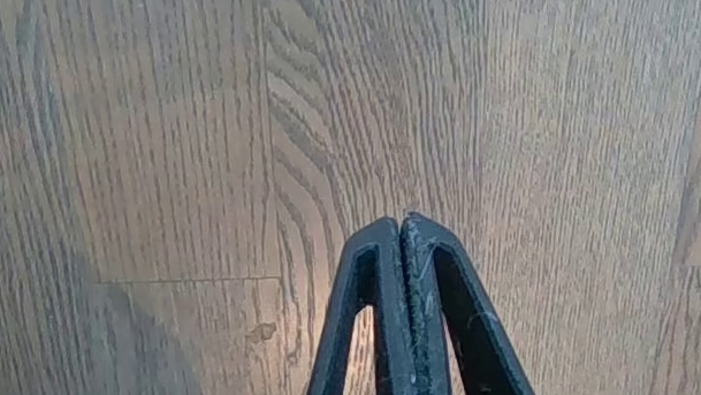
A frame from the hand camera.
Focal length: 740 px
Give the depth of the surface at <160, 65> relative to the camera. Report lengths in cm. 43.0 centimeters
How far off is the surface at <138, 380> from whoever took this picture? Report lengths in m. 0.495 meters
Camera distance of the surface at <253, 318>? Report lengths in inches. 18.8 inches
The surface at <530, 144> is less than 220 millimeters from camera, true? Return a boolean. False
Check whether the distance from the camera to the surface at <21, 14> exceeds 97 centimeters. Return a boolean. False
